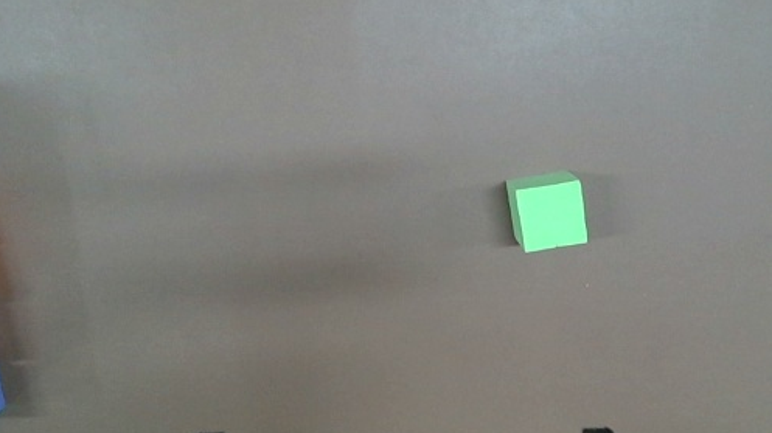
Looking at the picture, what's the actual width of the green cube at (547, 202)? No need to be exact.
Around 6 cm across.
What's the camera depth reading for the green cube at (547, 202)? No need to be exact.
About 54 cm.
